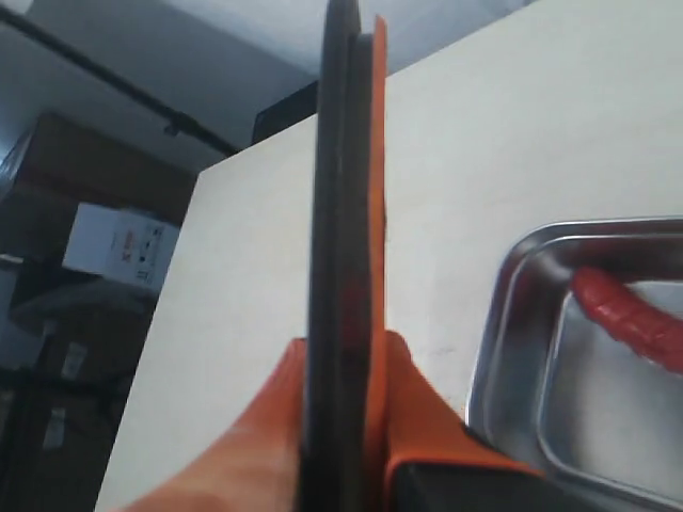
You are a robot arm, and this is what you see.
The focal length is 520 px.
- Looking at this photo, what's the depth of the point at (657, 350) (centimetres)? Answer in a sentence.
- Along the camera's viewing axis, the point at (657, 350) is 28.2 centimetres out.
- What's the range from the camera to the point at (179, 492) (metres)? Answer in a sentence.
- The point at (179, 492) appears at a camera distance of 0.064 metres.
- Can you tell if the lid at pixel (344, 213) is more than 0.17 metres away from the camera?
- No
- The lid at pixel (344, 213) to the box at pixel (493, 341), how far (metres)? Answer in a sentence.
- In the real scene, the lid at pixel (344, 213) and the box at pixel (493, 341) are separated by 0.266 metres, point to point.
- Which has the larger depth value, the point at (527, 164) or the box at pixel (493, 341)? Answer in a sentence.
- Between the point at (527, 164) and the box at pixel (493, 341), the greater distance from the camera belongs to the point at (527, 164).
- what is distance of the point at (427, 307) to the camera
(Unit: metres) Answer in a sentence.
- The point at (427, 307) has a depth from the camera of 0.432 metres.
